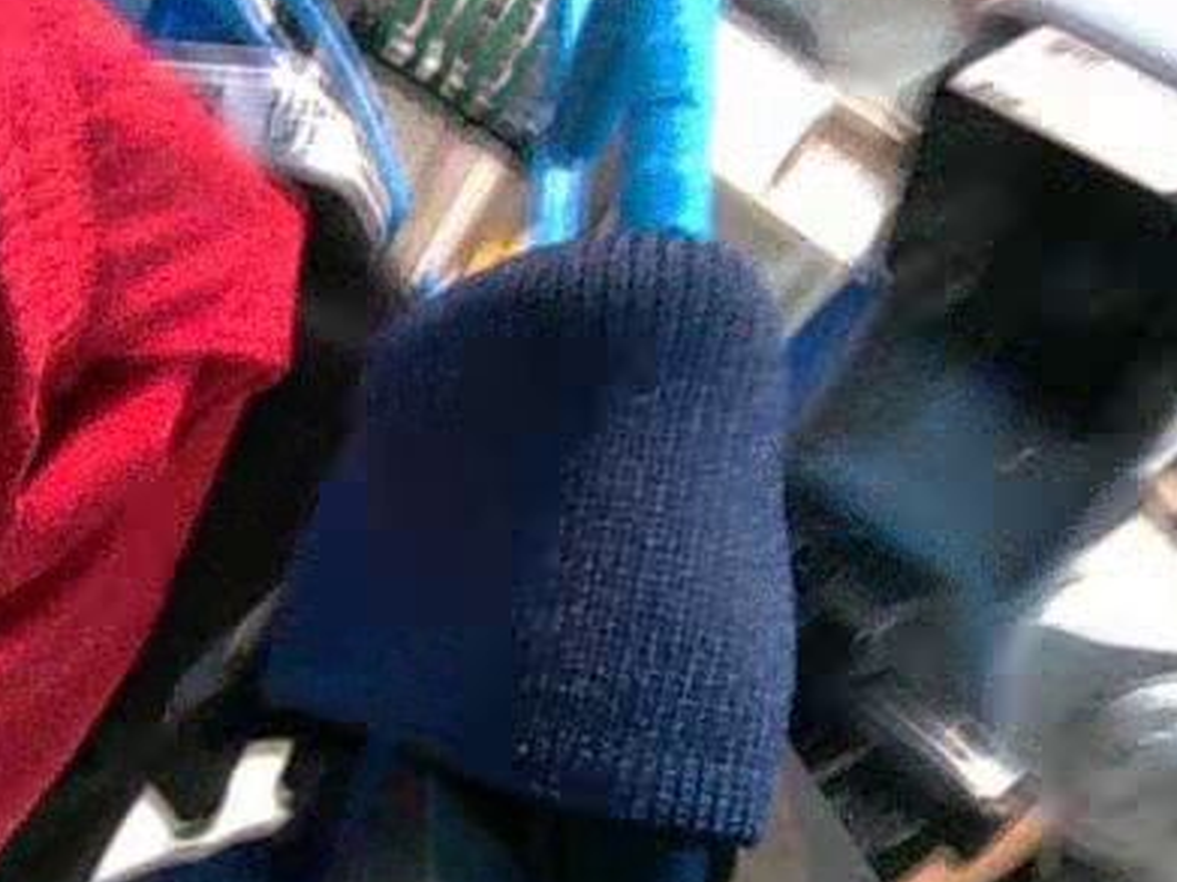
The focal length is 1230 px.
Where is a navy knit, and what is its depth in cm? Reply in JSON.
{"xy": [540, 573], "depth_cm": 7.5}
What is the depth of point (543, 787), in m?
0.069
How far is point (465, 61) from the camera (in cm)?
111.7
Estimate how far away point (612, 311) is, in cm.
7.7
